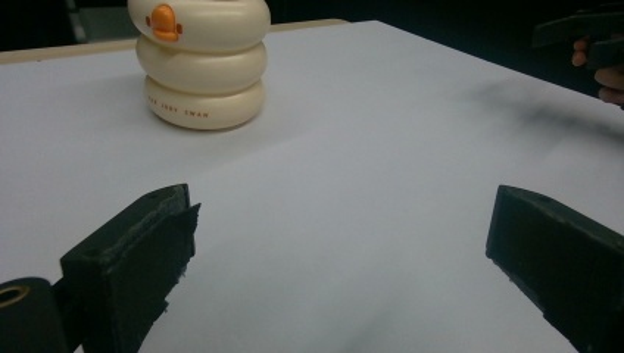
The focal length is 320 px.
### What's the depth to the spot at 62,227? Use m. Answer in JSON.
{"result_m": 0.182}

### Camera-wise, the orange beak-like knob at 162,22 or the spot at 552,55, which is closer? Answer in JSON.
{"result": "orange beak-like knob at 162,22"}

### Which would the camera see as farther away: the spot at 153,99 or the spot at 483,65? Answer in JSON.
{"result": "spot at 483,65"}

### Determine whether the spot at 396,297 is located at a distance greater than 0.29 m from the camera. Answer in JSON.
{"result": false}

### So how much further back is the spot at 233,177 than the spot at 486,336, then? Use m. Answer in JSON.
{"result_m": 0.065}

